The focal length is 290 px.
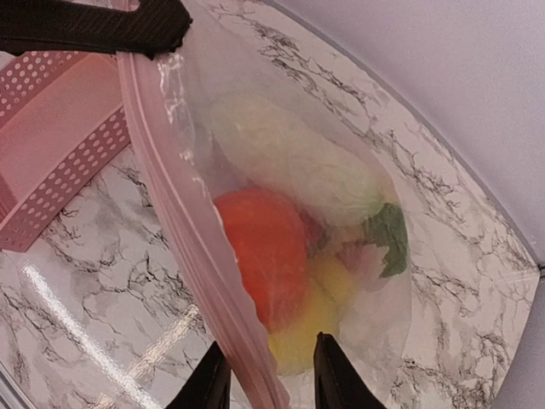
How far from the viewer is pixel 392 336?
329 mm

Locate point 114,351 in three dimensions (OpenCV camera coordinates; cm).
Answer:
(-16.7, 16.4, 26.5)

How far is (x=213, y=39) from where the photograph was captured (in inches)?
16.74

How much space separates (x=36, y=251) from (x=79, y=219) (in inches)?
2.87

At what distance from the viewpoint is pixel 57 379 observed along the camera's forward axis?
0.772 ft

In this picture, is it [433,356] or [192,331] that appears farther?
[433,356]

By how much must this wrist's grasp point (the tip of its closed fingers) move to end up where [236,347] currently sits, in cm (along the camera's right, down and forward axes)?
(-1.1, -0.7, -1.2)

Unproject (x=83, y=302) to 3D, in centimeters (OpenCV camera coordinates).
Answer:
(-20.7, 11.3, 27.4)

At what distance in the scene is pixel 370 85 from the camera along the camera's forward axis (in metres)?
0.458

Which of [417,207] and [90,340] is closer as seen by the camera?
[90,340]

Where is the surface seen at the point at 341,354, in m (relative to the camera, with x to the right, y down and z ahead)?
(0.023, 0.045, 0.077)

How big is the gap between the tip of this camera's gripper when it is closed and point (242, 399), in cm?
25.1

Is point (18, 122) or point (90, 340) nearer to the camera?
point (90, 340)

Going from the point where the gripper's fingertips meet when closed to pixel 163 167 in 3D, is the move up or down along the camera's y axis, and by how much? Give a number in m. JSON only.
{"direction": "up", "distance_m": 0.061}

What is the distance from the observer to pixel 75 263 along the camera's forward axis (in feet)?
0.935

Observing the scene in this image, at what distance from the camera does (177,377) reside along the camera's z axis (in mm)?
271

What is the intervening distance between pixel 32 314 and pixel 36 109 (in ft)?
0.945

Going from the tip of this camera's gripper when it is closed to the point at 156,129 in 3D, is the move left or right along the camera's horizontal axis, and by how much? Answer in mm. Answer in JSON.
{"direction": "left", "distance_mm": 34}

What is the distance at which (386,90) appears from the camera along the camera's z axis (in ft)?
1.522

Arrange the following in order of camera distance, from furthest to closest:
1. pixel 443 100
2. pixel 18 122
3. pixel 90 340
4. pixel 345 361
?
1. pixel 443 100
2. pixel 18 122
3. pixel 90 340
4. pixel 345 361

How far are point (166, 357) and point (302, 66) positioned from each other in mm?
455

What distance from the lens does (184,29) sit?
7.3cm

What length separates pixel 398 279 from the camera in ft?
1.161

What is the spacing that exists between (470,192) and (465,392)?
0.341 m

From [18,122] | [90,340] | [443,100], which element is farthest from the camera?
[443,100]

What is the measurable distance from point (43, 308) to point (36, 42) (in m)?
0.323

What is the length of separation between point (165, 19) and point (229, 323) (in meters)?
0.090
